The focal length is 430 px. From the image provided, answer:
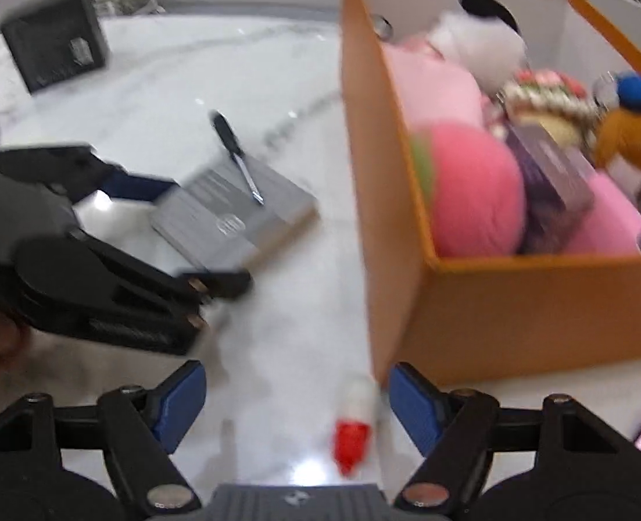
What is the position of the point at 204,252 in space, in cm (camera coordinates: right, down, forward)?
(-6.7, -0.5, 24.8)

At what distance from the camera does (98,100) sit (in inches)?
14.54

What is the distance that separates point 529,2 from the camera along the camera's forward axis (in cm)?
30.5

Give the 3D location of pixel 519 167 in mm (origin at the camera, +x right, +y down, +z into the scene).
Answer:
(97, -45, 193)

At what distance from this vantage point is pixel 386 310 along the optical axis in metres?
0.185

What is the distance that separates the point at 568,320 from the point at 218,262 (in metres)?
0.183

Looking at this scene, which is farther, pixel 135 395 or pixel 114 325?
pixel 114 325

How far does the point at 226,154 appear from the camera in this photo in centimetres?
29.2

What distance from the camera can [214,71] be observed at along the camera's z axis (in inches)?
15.16

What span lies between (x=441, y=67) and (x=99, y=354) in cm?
30.1

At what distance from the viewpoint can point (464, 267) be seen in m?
0.121

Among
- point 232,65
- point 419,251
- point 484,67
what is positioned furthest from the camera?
point 232,65

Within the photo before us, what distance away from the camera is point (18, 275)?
5.34 inches

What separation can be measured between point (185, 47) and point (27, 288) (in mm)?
375

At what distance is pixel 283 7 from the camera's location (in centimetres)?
134.4

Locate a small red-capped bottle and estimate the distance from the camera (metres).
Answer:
(355, 425), 0.190 metres

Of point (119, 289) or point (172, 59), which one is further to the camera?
point (172, 59)

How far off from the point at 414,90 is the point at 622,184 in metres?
0.150
